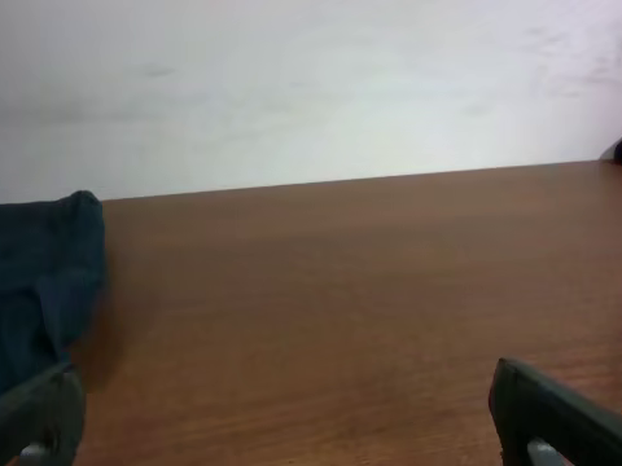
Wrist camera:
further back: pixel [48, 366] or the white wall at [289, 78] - The white wall at [289, 78]
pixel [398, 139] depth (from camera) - 63.8 centimetres
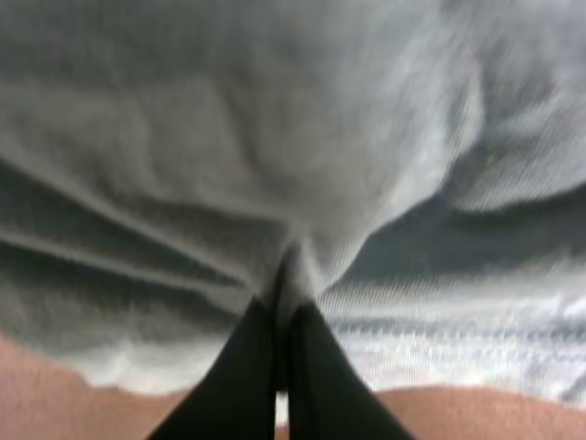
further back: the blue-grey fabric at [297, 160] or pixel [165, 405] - Pixel [165, 405]
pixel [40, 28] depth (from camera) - 7.3 centimetres
